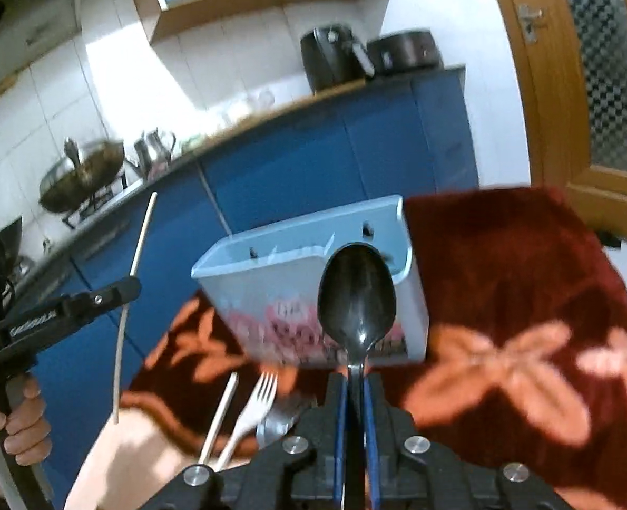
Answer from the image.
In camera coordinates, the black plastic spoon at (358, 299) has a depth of 12.6 centimeters.
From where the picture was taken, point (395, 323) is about 23.3 centimeters away.
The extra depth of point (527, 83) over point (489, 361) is 79.8 centimeters.
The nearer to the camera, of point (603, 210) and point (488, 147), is point (603, 210).
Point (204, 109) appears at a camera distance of 117.4 centimeters.
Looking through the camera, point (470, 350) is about 24.6 centimeters away.
